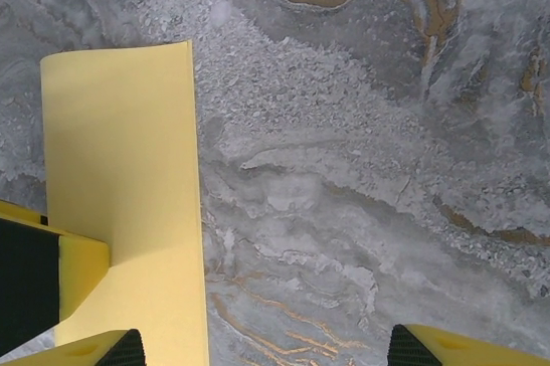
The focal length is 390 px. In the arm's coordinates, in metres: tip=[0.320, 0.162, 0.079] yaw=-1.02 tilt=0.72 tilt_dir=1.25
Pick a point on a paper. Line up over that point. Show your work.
Paper: at (118, 106)
Where the gripper would land: (351, 301)
Offset right in the image ≈ -0.122 m
Offset up in the image ≈ 0.098 m
Image right, in the arm's axes = (cos(yaw), sin(yaw)) = (cos(-1.02), sin(-1.02)) = (0.523, -0.852)
Image up, in the arm's axes = (-sin(yaw), cos(yaw)) = (0.852, 0.523)
Move = offset right × image right + offset up × image up = -0.122 × (0.523, -0.852) + 0.098 × (0.852, 0.523) = (0.020, 0.155) m
Goal = tip + move = (0.320, 0.162) + (0.020, 0.155) = (0.340, 0.317) m
Distance to move = √(0.020² + 0.155²) = 0.156 m
Already lined up (within 0.02 m)? 0.156 ≥ 0.02, so no
